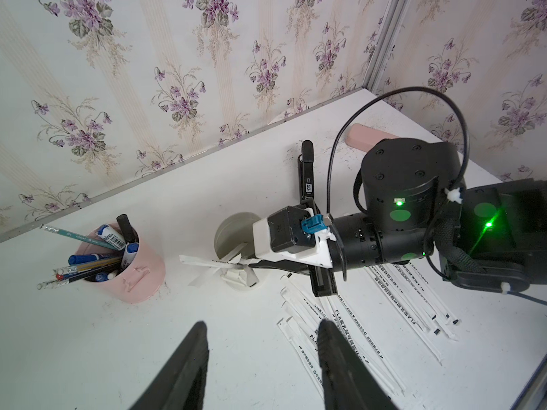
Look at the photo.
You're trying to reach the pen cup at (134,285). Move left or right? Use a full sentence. In this image, the pen cup at (134,285) sits on the gripper's left.
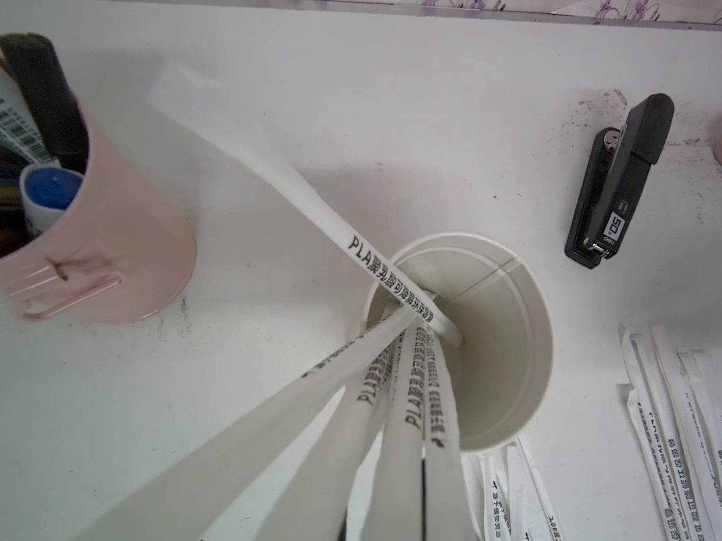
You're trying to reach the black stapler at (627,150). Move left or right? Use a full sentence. In this image, the black stapler at (627,150) sits on the gripper's right.
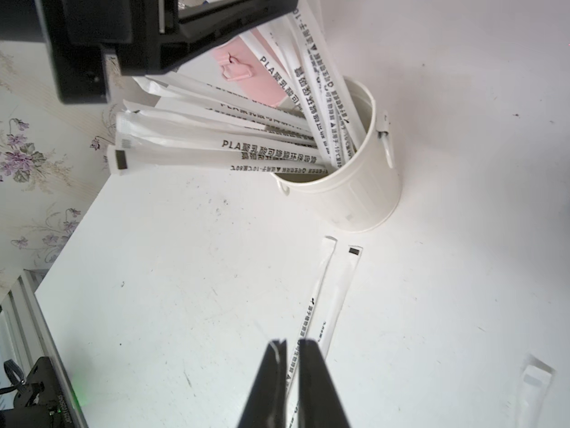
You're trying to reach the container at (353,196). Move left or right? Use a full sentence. In this image, the container at (353,196) sits on the gripper's right.
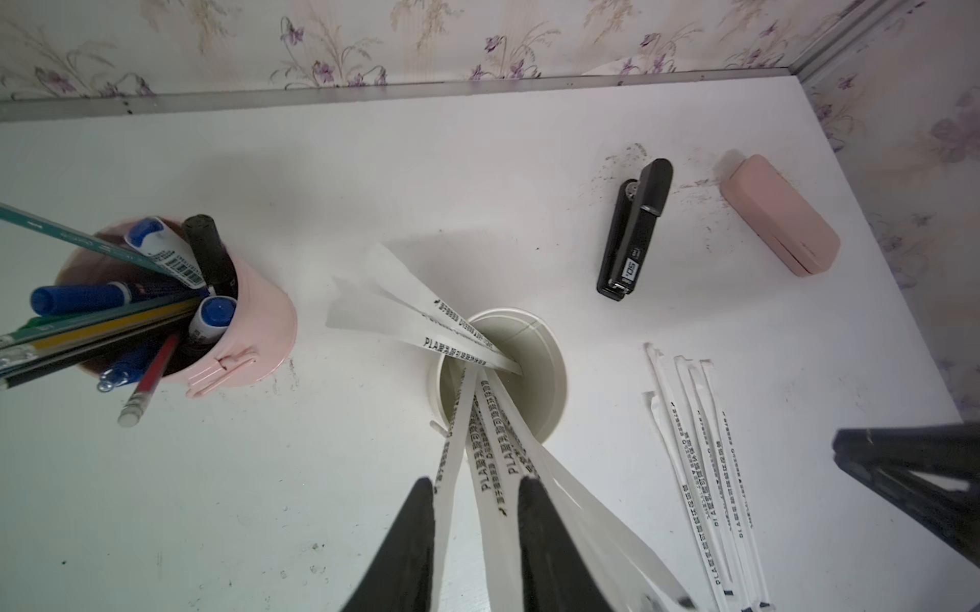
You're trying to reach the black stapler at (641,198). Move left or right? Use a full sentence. In this image, the black stapler at (641,198) sits on the gripper's right.
